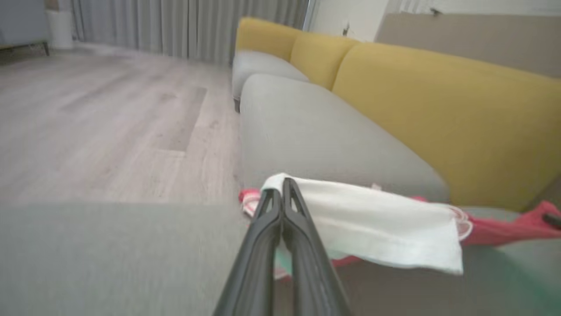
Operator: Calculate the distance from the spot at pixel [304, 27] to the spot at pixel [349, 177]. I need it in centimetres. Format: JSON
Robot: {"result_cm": 320}
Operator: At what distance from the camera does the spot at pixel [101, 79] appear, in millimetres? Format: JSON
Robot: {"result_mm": 1622}
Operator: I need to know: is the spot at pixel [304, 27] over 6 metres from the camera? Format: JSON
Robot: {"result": false}
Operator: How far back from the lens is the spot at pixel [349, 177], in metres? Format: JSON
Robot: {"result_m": 0.51}
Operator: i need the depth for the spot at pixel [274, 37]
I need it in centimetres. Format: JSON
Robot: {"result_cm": 231}
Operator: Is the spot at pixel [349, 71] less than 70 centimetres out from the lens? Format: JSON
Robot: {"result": false}
